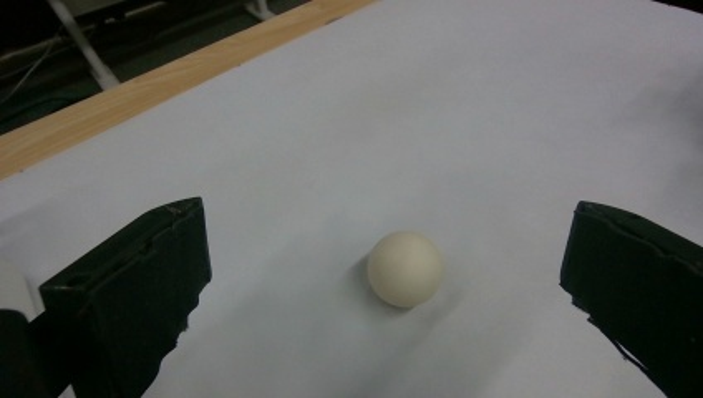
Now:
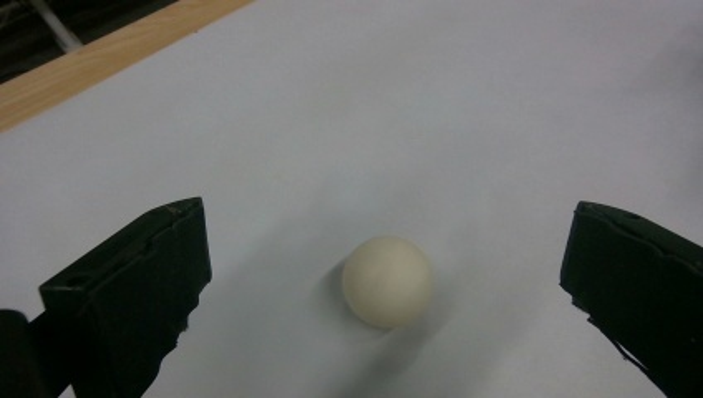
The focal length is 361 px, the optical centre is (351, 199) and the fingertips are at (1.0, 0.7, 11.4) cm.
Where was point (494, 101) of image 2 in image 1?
[499, 128]
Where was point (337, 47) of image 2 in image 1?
[360, 81]
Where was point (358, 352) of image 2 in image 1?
[379, 328]
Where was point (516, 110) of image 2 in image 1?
[519, 135]
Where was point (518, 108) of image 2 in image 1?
[520, 134]
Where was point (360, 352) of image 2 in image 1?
[380, 328]
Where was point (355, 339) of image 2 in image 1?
[376, 317]
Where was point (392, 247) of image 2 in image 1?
[409, 238]
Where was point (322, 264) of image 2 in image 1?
[348, 258]
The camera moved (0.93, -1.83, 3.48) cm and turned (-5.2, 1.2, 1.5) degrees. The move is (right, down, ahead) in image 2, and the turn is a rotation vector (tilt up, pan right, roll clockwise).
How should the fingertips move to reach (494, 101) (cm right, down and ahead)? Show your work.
Same point in image 1: (499, 128)
Lens distortion: small
Without the rotation = (499, 128) rotated by (5.2, -1.2, -1.5) degrees = (491, 90)
Disparity in y = 90 - 101 = -11 px
Pixels from centre = 90 - 199 = -109 px
Depth = (focal length * move down - pixels from centre * move ahead) / disparity = (361 * (-1.83) - (-109) * 3.48) / (-11) = (-660.63 - (-379.32)) / (-11) = -281.31 / (-11) = 25.6 cm
Right of the camera = (x - centre x) * depth / focal length = (494 - 351) * 25.6 / 361 = 10.1 cm
Down from the camera = (y - centre y) * depth / focal length = (101 - 199) * 25.6 / 361 = -6.9 cm
Offset = (right, down, depth) - fingertips = (10.1, -6.9, 25.6) - (1.0, 0.7, 11.4) = (9.1, -7.6, 14.2) cm
Between the fingers? no
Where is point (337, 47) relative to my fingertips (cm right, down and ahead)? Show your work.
Same point in image 1: (360, 81)
Lens distortion: small
Without the rotation = (360, 81) rotated by (5.2, -1.2, -1.5) degrees = (349, 43)
Disparity in x = 349 - 337 = 12 px
Pixels from centre = 349 - 351 = -2 px
Depth = (focal length * move right - pixels from centre * move ahead) / disparity = (361 * 0.93 - (-2) * 3.48) / 12 = (335.73 - (-6.96)) / 12 = 342.69 / 12 = 28.6 cm
Right of the camera = (x - centre x) * depth / focal length = (337 - 351) * 28.6 / 361 = -1.1 cm
Down from the camera = (y - centre y) * depth / focal length = (47 - 199) * 28.6 / 361 = -12.0 cm
Offset = (right, down, depth) - fingertips = (-1.1, -12.0, 28.6) - (1.0, 0.7, 11.4) = (-2.1, -12.7, 17.2) cm
Between the fingers? no
